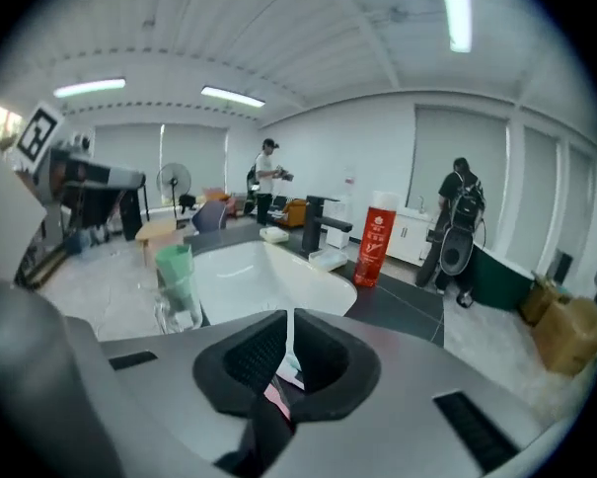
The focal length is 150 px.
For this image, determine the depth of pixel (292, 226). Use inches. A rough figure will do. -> The camera is 121 in from pixel (292, 226).
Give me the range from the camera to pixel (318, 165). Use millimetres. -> That's 2966 mm.
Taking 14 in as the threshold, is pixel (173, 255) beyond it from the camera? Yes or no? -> no
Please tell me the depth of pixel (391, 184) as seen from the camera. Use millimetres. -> 2167 mm or so.
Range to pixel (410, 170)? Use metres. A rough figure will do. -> About 1.92 m.
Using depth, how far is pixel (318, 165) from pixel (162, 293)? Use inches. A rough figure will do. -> Around 131 in, point to point.
